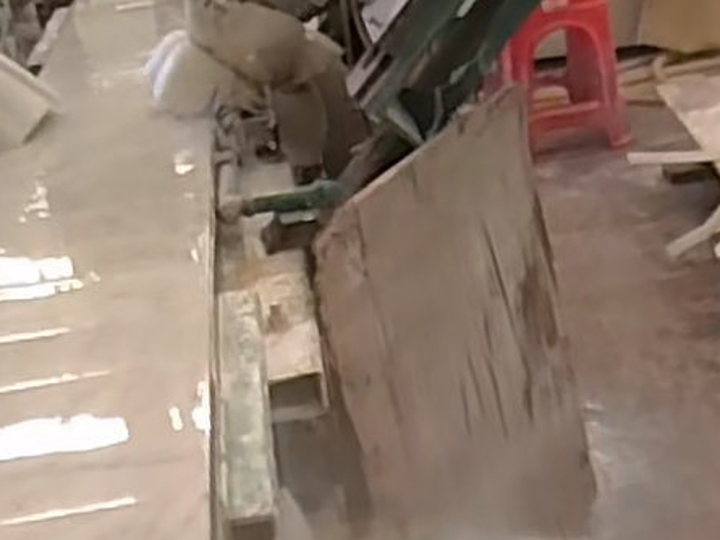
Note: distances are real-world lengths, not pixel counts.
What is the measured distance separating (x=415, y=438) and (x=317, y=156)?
1.586 ft

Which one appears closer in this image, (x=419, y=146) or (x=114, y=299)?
(x=114, y=299)

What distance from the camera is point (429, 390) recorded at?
4.789ft

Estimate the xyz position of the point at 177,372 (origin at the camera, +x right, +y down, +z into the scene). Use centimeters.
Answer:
(-16.0, 9.0, 100.4)

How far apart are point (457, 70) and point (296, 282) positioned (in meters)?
0.337

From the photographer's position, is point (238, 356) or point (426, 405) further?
point (426, 405)

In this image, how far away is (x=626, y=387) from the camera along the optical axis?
7.008ft

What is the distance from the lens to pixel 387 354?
1.375 metres

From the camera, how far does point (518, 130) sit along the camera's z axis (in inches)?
61.55

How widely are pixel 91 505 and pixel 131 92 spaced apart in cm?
90.4

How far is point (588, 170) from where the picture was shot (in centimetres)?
292.3

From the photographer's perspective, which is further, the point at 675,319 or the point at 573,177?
the point at 573,177

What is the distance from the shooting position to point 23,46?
208.5cm

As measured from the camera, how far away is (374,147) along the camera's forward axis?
5.197 feet

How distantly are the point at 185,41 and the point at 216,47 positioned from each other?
5.1cm

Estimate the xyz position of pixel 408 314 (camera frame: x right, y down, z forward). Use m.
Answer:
(0.059, 0.055, 1.406)

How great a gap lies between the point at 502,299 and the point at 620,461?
502 millimetres

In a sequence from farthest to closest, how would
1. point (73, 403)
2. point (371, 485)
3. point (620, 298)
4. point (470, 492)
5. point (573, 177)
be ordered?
point (573, 177)
point (620, 298)
point (470, 492)
point (371, 485)
point (73, 403)

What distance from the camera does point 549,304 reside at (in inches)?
66.29

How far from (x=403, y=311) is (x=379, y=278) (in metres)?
0.071

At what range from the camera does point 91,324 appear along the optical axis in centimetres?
107.6

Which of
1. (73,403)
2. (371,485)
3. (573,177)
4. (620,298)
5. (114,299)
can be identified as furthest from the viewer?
(573,177)

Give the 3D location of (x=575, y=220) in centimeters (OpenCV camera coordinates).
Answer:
(50.7, -11.6, 270.8)
